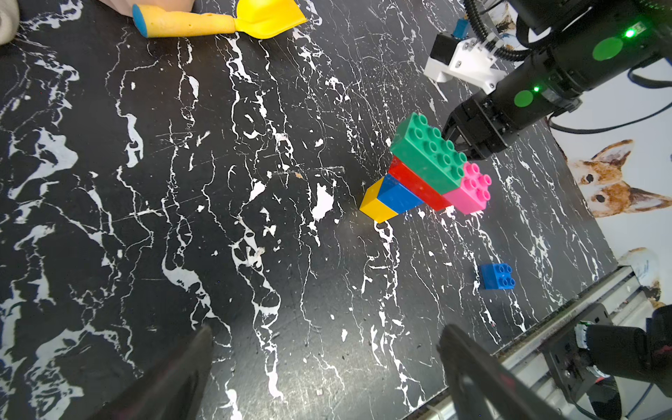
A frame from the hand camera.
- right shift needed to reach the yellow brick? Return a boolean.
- true
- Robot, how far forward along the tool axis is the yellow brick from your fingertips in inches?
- 7.1 inches
